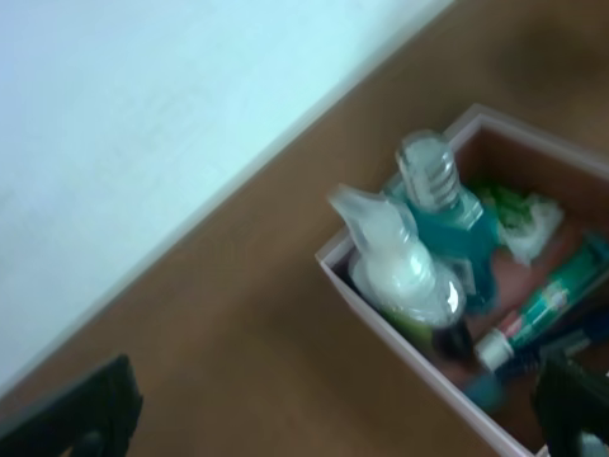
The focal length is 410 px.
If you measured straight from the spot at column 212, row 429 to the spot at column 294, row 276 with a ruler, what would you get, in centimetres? My estimate is 16.4 centimetres.
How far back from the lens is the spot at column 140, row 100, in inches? 17.2 inches, roughly.
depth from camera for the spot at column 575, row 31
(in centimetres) The depth is 48.3 centimetres.
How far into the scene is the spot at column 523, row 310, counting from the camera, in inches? Somewhere near 12.3 inches.
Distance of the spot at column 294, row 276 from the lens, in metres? Close to 0.444 metres.
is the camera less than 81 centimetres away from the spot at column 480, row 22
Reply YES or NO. YES.
